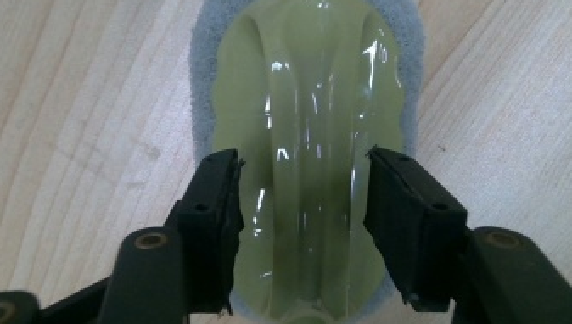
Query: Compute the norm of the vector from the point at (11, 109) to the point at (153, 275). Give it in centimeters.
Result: 13.1 centimetres
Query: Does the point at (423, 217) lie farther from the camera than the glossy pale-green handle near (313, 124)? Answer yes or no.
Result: No
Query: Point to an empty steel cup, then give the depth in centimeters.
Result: I don't see any empty steel cup in this image.
